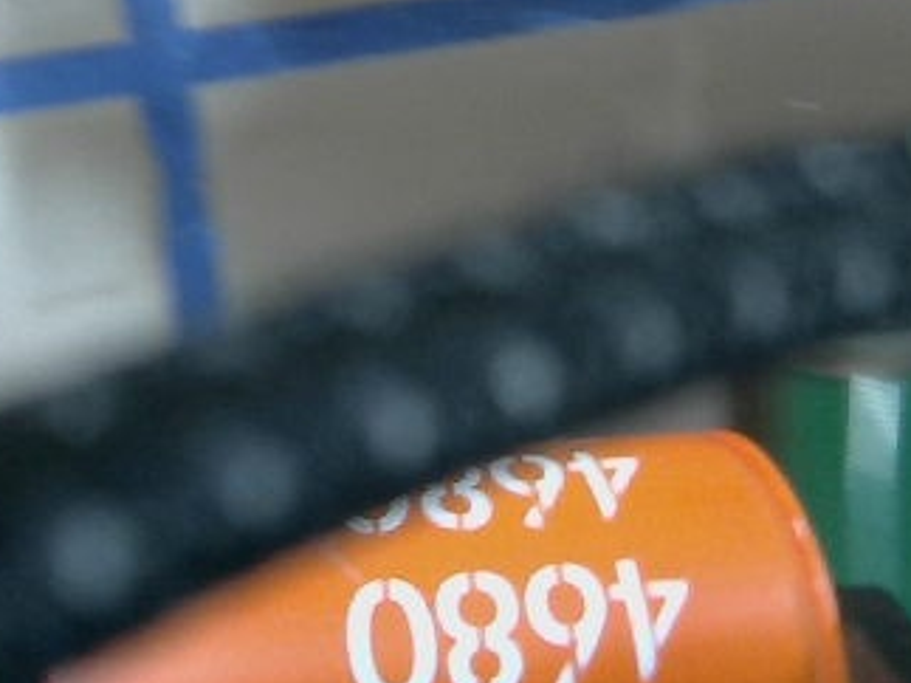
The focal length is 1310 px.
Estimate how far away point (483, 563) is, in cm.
13.2
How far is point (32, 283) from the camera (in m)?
0.24
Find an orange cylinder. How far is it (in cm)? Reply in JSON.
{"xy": [579, 636], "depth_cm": 12.8}
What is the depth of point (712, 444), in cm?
14.4
